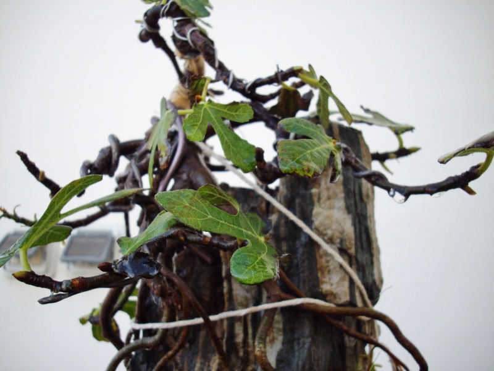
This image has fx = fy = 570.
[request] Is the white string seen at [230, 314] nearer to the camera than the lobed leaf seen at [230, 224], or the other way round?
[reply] The lobed leaf is the nearer one.
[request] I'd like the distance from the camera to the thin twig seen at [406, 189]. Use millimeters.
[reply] Somewhere near 333 mm.
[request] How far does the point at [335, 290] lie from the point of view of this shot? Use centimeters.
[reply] 37.7 cm.
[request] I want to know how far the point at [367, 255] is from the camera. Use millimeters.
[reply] The camera is 408 mm from the point at [367, 255].
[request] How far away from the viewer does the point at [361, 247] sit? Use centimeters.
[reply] Close to 40.4 cm.
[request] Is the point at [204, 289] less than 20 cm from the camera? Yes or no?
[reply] no
